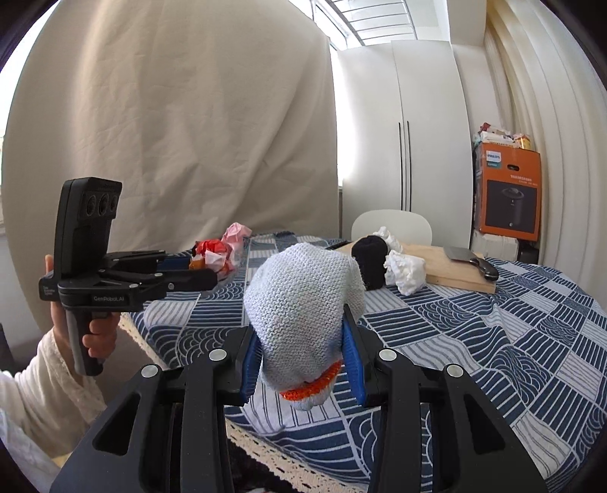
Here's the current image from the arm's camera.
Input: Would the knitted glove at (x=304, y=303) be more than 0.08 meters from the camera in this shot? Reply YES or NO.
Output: YES
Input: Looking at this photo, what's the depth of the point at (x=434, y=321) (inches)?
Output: 9.6 inches
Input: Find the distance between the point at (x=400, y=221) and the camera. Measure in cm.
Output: 100.1 centimeters
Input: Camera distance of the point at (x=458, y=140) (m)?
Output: 1.122 meters
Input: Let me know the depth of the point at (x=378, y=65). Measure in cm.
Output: 124.6 centimeters
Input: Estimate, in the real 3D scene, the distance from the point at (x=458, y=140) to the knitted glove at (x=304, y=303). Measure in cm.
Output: 163.4 centimeters
